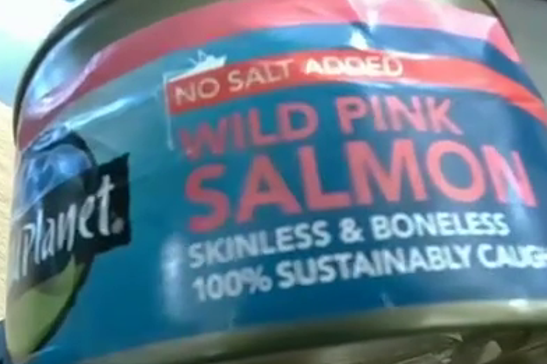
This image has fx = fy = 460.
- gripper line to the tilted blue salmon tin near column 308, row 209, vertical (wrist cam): Up: 3.9 cm.
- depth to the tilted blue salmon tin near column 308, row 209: 5.0 cm.
